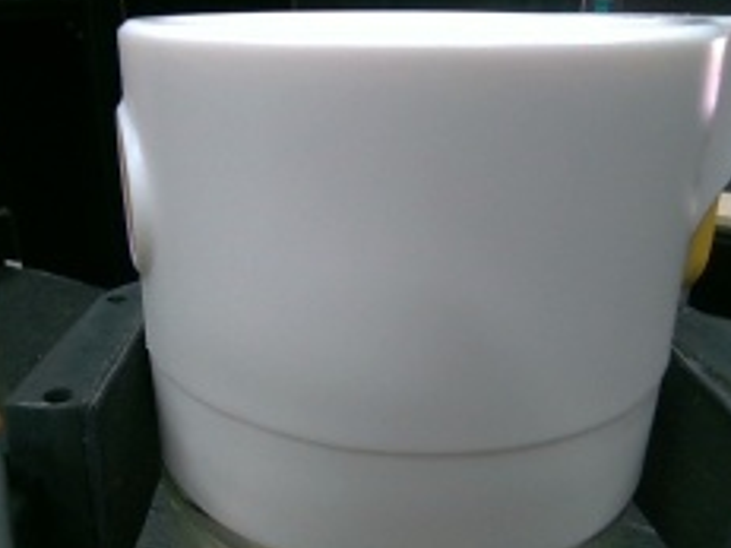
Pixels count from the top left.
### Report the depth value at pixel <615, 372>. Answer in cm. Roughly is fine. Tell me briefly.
The camera is 7 cm from pixel <615, 372>.

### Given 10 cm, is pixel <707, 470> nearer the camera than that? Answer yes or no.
yes

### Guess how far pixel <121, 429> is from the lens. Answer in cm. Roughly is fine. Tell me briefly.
Roughly 7 cm.

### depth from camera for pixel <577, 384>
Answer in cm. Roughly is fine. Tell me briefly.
About 6 cm.

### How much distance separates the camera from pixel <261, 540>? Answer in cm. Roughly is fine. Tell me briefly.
Looks like 7 cm.

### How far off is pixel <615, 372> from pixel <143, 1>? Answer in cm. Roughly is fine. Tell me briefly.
Roughly 129 cm in a straight line.

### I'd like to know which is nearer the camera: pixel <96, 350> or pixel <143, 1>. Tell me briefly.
pixel <96, 350>

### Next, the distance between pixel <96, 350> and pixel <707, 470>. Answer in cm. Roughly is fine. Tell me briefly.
Approximately 7 cm.

